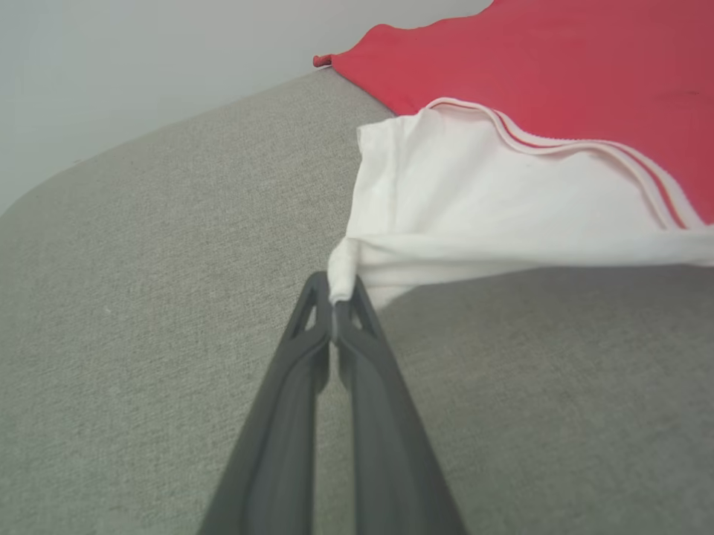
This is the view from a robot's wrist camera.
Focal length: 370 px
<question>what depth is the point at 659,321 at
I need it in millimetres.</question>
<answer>149 millimetres.</answer>
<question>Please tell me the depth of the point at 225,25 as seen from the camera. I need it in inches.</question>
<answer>18.1 inches.</answer>
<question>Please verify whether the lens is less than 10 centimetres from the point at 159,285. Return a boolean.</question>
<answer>False</answer>
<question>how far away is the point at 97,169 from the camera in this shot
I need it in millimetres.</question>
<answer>352 millimetres.</answer>
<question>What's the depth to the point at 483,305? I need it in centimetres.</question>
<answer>16.5 centimetres.</answer>
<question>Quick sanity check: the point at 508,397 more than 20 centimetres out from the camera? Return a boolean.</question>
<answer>False</answer>
